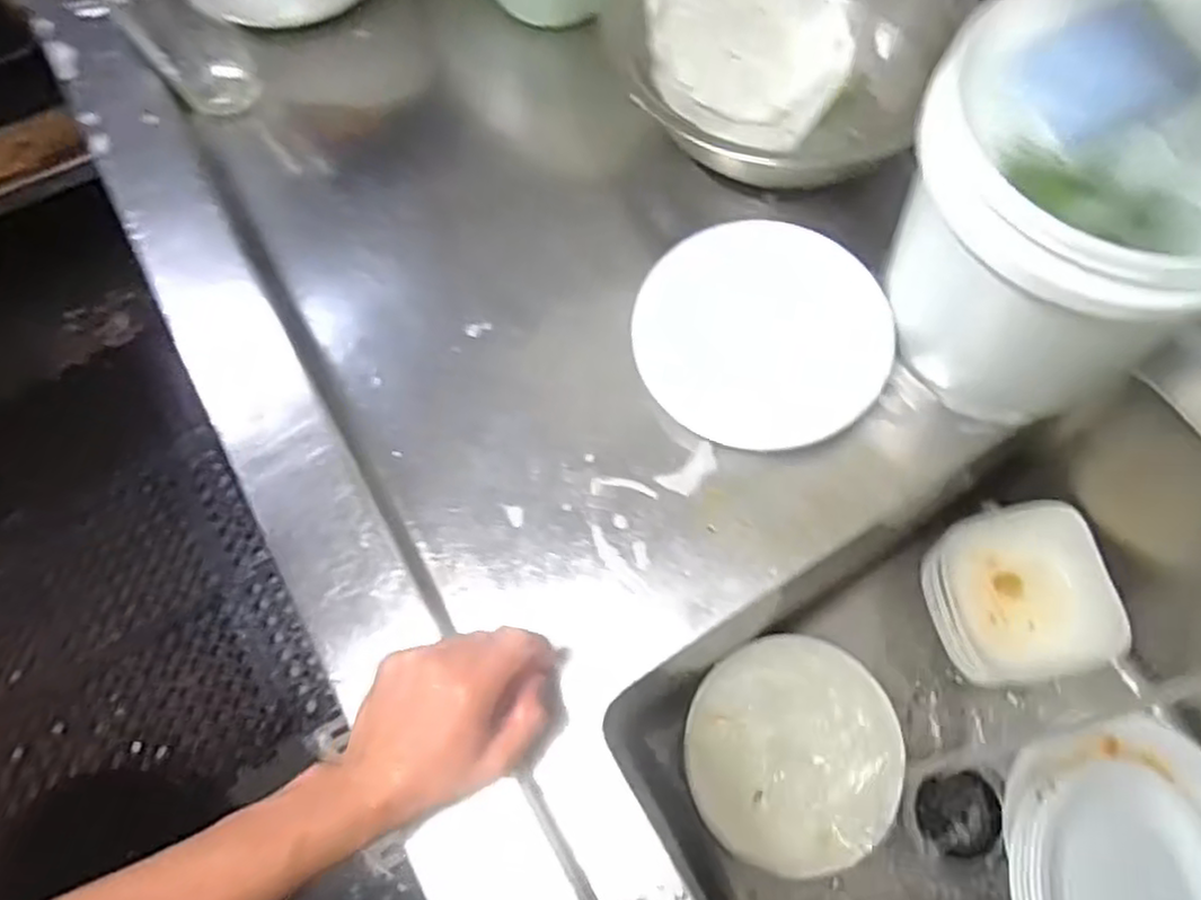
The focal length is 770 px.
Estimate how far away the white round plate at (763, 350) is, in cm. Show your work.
Endpoints: (630, 336), (895, 336)
Real size ~ 20.3 cm
Apparent size = 895 - 630 = 265 px
Distance from the camera = focal length * real size / apparent size = 770 * 20.3 / 265 = 59.0 cm
